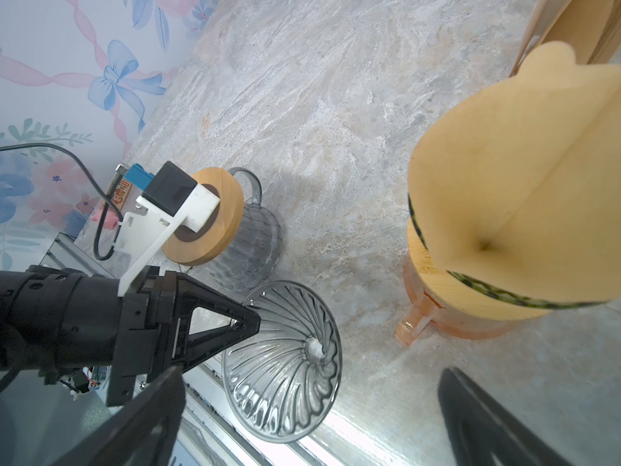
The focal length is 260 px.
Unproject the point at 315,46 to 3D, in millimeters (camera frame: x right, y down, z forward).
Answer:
(9, -309, 460)

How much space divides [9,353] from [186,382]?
0.689 feet

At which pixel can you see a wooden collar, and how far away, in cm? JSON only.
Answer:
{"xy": [229, 200], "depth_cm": 25.4}

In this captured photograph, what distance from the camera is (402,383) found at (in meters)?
0.240

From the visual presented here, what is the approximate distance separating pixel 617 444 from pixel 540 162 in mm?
202

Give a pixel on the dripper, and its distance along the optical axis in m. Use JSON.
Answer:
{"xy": [282, 363], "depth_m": 0.247}

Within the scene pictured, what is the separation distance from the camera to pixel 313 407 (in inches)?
7.63

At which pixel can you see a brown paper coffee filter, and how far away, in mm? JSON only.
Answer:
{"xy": [544, 181], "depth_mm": 133}

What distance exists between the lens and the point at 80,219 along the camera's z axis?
60.9 centimetres

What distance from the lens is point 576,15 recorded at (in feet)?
0.686

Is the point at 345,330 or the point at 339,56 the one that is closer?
the point at 345,330

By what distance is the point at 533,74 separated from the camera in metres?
0.116

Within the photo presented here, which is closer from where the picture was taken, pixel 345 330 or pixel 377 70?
pixel 345 330

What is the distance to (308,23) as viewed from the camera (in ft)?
1.610

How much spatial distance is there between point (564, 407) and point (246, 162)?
440mm

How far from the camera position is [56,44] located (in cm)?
50.5

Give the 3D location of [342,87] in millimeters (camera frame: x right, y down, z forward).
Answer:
(49, -208, 399)

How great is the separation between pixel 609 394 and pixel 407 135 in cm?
28.1

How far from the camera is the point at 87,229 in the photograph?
21.47 inches

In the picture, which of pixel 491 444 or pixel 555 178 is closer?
pixel 491 444
